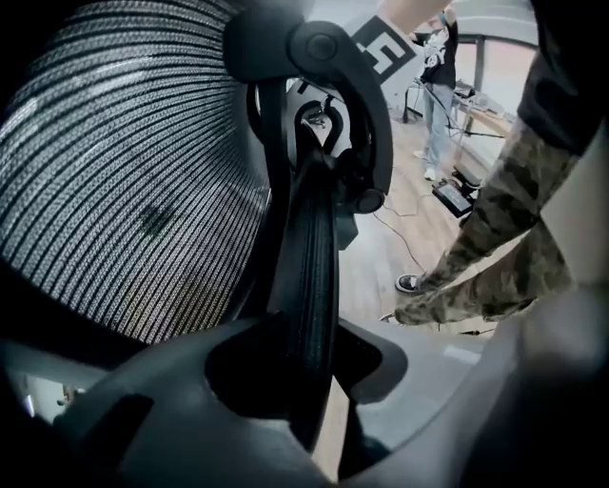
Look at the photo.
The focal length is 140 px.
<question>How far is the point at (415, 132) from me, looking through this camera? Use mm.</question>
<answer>~1566 mm.</answer>
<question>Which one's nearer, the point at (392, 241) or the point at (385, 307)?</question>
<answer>The point at (385, 307).</answer>
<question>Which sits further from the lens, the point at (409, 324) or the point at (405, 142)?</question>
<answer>The point at (405, 142).</answer>
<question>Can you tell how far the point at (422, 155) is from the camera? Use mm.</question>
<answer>~1240 mm.</answer>
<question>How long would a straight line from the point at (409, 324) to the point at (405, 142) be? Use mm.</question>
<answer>~2140 mm.</answer>
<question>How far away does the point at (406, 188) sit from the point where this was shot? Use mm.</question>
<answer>~1134 mm.</answer>
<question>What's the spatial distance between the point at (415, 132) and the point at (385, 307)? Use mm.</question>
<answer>~2532 mm.</answer>
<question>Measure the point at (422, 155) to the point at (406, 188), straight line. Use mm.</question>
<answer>~658 mm.</answer>
